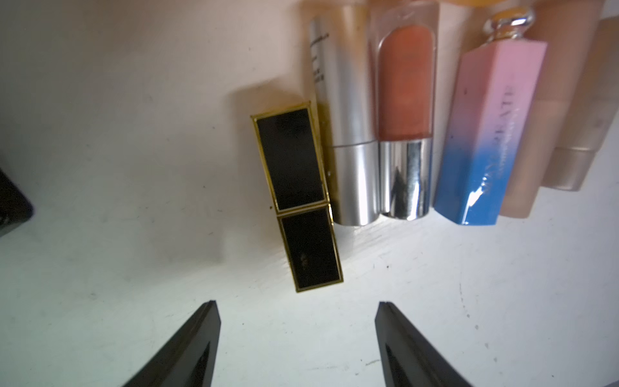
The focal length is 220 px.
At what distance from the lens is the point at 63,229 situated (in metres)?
0.11

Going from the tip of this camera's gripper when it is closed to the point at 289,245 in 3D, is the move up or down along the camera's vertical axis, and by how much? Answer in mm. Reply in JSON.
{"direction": "up", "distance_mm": 29}

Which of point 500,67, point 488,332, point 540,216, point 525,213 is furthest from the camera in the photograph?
point 488,332

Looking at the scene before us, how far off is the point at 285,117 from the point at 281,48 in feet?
0.11

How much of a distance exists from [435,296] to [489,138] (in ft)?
0.30

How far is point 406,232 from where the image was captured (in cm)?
11.9

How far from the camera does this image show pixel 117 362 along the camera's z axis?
13.2cm

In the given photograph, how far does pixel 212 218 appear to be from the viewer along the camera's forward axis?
0.363 ft

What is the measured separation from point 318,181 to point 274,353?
0.12 meters

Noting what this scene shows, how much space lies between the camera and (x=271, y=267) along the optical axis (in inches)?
4.74

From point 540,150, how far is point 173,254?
0.18 m

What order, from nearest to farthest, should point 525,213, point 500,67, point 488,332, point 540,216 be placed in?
1. point 500,67
2. point 525,213
3. point 540,216
4. point 488,332

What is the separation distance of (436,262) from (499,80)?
89 millimetres

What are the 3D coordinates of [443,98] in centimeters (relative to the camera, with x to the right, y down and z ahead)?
(6.4, -4.0, 10.1)

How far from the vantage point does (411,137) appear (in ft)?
0.28

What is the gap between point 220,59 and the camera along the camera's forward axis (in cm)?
9.2

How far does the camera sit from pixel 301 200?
89 millimetres

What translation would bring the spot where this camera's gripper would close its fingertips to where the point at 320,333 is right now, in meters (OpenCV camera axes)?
(0.009, 0.032, 0.040)

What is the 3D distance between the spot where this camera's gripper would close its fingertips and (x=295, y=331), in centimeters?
4.9

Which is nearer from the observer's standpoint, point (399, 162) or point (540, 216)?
point (399, 162)

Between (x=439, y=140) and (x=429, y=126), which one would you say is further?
(x=439, y=140)

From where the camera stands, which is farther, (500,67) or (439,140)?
(439,140)

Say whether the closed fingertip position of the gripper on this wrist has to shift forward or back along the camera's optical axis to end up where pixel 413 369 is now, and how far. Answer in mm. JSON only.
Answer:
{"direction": "back", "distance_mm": 27}

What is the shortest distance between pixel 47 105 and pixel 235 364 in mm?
159

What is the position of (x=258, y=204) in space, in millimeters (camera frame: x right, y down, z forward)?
(-24, 7, 110)

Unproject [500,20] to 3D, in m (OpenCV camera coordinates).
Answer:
(0.073, -0.059, 0.081)

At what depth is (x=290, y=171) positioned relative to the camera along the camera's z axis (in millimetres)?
86
